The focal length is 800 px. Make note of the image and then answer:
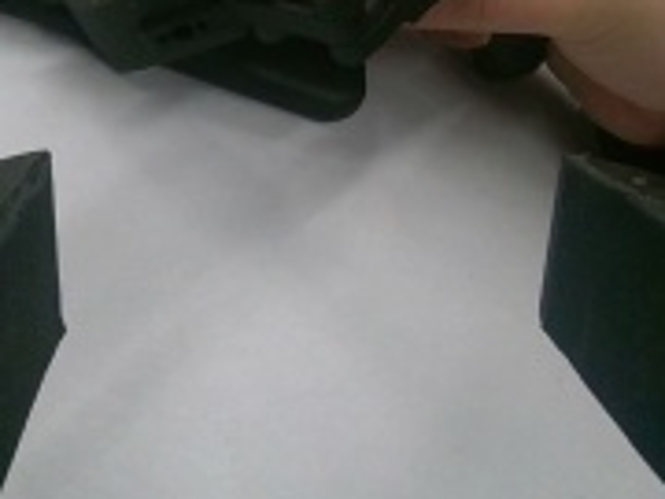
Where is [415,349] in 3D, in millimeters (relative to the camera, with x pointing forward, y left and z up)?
(203, -19, -24)

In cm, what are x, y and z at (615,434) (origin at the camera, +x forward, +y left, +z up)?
(21.9, -7.1, -4.7)

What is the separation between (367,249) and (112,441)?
8.5cm

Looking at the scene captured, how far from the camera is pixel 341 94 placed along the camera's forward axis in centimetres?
21.9

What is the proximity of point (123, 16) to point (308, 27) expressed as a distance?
4.3 centimetres

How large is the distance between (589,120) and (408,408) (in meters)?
0.138

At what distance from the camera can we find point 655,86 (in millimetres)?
235

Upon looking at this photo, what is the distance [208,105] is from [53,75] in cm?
4.1

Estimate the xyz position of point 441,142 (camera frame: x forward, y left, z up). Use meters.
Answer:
(0.246, -0.032, 0.032)

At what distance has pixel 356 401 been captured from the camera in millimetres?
188

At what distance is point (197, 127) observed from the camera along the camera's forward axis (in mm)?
203

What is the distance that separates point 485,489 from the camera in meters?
0.193

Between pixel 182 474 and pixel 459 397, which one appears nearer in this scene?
pixel 182 474

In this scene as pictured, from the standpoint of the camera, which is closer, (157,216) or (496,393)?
(157,216)

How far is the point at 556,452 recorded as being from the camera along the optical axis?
0.682 feet

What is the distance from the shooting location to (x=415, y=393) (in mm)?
196

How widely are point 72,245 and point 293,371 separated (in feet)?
0.187

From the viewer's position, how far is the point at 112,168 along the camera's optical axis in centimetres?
18.5

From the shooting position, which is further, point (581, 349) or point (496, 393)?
point (496, 393)

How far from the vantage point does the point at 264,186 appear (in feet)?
0.671

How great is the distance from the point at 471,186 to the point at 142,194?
10.2cm

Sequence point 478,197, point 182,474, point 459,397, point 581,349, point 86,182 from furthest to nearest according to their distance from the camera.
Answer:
point 478,197, point 459,397, point 86,182, point 182,474, point 581,349

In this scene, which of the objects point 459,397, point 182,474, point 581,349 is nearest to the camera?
point 581,349
